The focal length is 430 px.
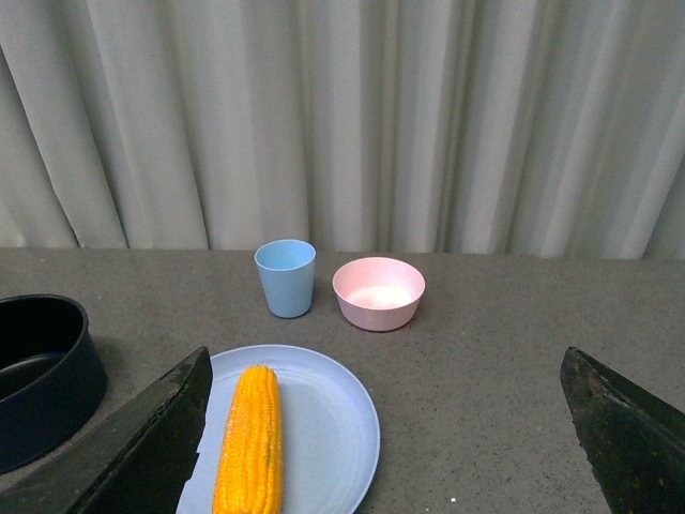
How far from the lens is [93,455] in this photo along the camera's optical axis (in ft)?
0.215

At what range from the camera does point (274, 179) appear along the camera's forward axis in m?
0.653

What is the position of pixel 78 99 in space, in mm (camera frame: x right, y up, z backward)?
(-384, 237, -613)

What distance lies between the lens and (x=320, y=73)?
59.7 centimetres

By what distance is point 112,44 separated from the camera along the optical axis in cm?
54.9

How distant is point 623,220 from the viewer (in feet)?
2.202

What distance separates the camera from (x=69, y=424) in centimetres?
40.4

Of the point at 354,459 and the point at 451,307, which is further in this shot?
the point at 451,307

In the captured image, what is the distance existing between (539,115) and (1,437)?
738mm

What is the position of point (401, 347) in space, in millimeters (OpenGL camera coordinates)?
(70, -102, -510)

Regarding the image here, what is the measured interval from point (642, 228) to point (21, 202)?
1.000 meters

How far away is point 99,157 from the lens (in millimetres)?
666

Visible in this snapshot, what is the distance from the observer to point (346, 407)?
418mm

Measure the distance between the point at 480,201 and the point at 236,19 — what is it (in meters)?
0.436

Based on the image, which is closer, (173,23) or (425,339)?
(425,339)

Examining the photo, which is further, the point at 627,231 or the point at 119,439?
the point at 627,231

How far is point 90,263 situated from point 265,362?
0.415 meters
